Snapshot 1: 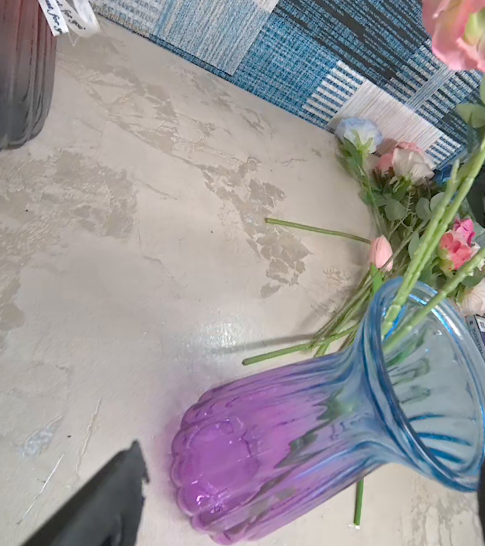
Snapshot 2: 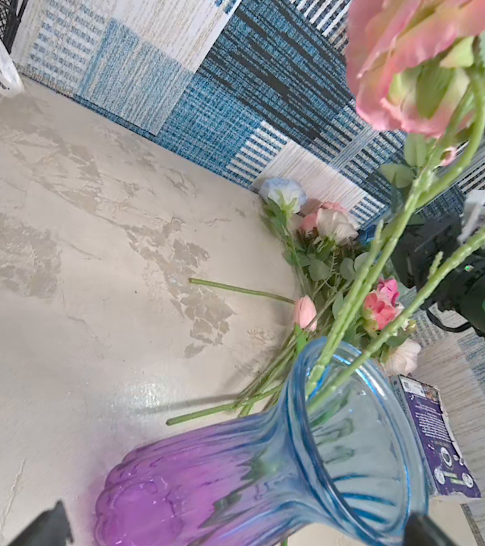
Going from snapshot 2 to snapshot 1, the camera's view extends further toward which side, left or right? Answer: left
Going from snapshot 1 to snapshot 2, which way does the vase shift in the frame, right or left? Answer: left
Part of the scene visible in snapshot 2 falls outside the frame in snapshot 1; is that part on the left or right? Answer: right
